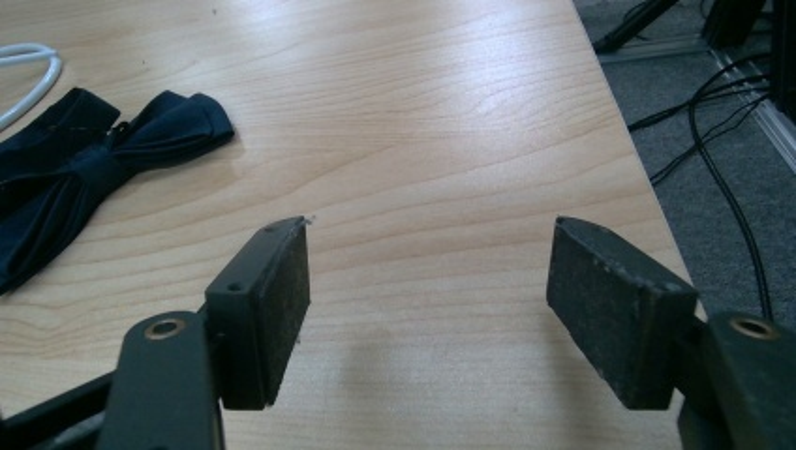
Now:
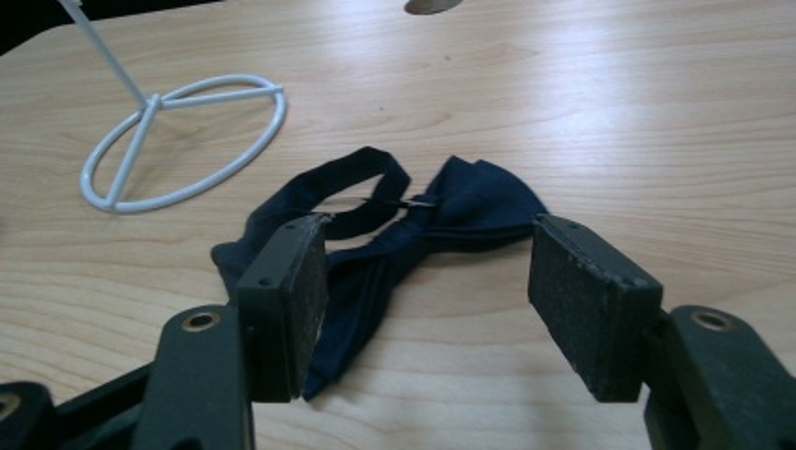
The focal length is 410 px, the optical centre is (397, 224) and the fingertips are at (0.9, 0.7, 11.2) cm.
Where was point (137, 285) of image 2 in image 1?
out of view
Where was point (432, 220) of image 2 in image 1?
[124, 140]
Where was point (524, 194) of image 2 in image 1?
[215, 113]
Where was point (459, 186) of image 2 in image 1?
[158, 113]
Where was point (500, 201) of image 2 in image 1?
[191, 122]
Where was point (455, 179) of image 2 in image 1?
[160, 108]
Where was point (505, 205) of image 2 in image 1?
[195, 124]
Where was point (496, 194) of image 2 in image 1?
[187, 115]
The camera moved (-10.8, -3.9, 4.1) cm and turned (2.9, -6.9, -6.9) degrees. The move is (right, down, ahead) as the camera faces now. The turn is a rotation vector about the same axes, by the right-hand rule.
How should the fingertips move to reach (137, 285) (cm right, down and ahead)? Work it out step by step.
Match in image 1: out of view, so can't triangulate
Depth by eye: about 18.5 cm
Right of the camera = (x - centre x) * depth / focal length = (137 - 397) * 18.5 / 410 = -11.7 cm
Down from the camera = (y - centre y) * depth / focal length = (285 - 224) * 18.5 / 410 = 2.8 cm
Offset = (right, down, depth) - fingertips = (-11.7, 2.8, 18.5) - (0.9, 0.7, 11.2) = (-12.6, 2.1, 7.3) cm
Between the fingers? no
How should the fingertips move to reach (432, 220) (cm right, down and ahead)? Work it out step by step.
Match in image 1: (124, 140)
Lens distortion: small
Without the rotation = (124, 140) rotated by (-2.9, 6.9, 6.9) degrees = (202, 139)
Disparity in x = 202 - 432 = -230 px
Pixels from centre = 202 - 397 = -195 px
Depth = (focal length * move right - pixels from centre * move ahead) / disparity = (410 * (-10.8) - (-195) * 4.1) / (-230) = (-4428 - (-799.5)) / (-230) = -3628.5 / (-230) = 15.8 cm
Right of the camera = (x - centre x) * depth / focal length = (432 - 397) * 15.8 / 410 = 1.3 cm
Down from the camera = (y - centre y) * depth / focal length = (220 - 224) * 15.8 / 410 = -0.2 cm
Offset = (right, down, depth) - fingertips = (1.3, -0.2, 15.8) - (0.9, 0.7, 11.2) = (0.4, -0.9, 4.6) cm
Between the fingers? no
